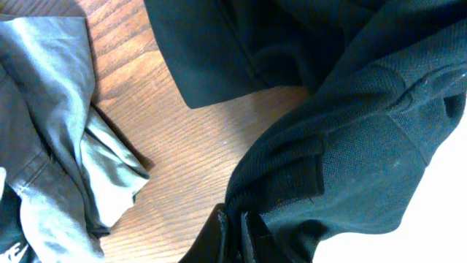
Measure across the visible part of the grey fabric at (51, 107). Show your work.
Real size: about 20.3 cm
Endpoints: (19, 18), (97, 236)
Apparent size = sqrt((97 - 19)^2 + (236 - 18)^2) = 232 px
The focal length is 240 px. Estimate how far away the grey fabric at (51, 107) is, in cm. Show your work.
Distance from the camera = focal length * real size / apparent size = 240 * 20.3 / 232 = 21.0 cm
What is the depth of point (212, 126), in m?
0.196
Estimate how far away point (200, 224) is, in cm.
23.6
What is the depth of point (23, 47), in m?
0.172
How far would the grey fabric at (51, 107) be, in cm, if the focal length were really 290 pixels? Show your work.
Distance from the camera = focal length * real size / apparent size = 290 * 20.3 / 232 = 25.4 cm
